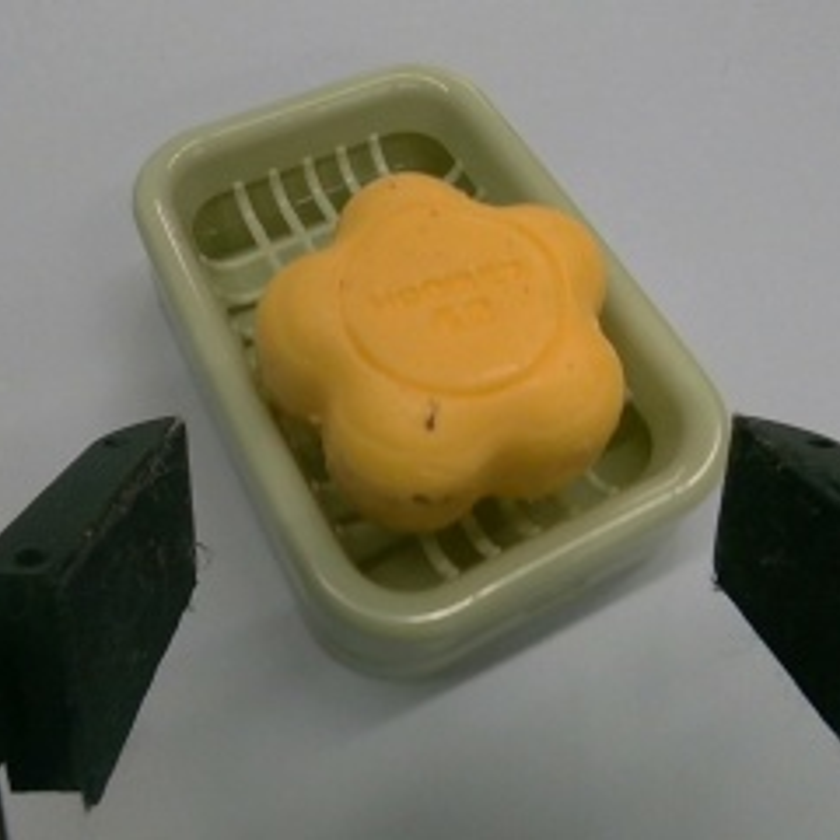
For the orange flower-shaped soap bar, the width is 6.4 cm.
